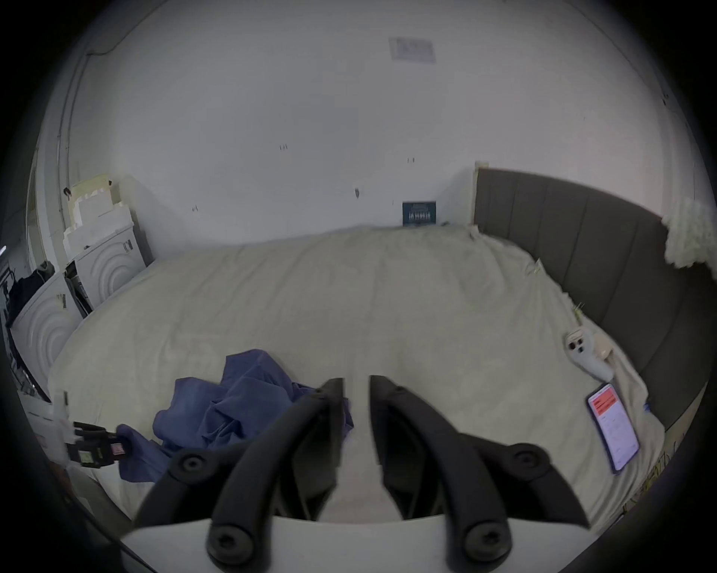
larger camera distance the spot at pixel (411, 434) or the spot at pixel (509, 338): the spot at pixel (509, 338)
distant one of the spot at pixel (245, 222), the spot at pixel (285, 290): the spot at pixel (245, 222)
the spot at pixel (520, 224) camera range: 565mm
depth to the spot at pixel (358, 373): 322mm
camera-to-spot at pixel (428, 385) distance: 289mm
